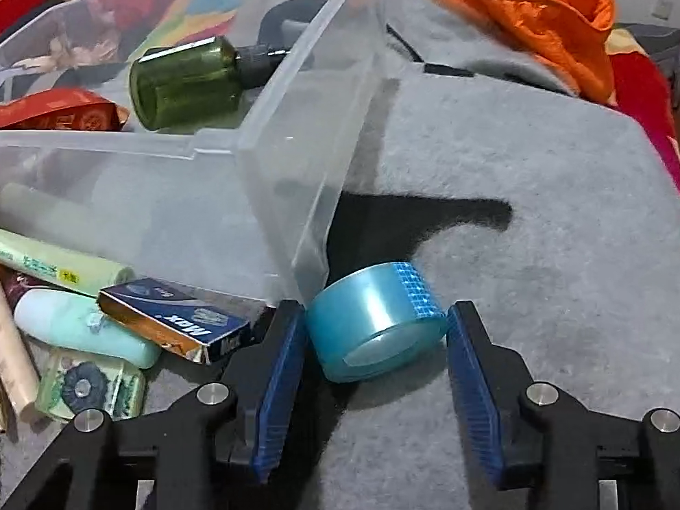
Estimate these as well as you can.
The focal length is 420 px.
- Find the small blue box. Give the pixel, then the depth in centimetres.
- column 175, row 317, 11.8 centimeters
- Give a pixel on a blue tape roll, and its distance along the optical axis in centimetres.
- column 374, row 314, 10.5 centimeters
